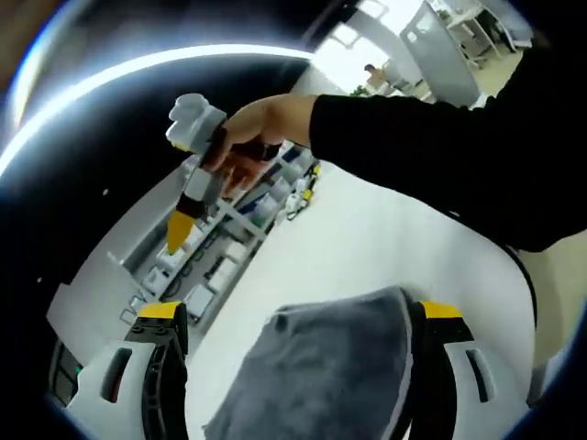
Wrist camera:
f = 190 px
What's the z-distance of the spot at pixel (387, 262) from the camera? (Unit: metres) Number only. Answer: 0.237
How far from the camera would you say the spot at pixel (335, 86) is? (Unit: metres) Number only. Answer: 4.496
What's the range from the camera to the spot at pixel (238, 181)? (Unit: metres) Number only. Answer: 0.258
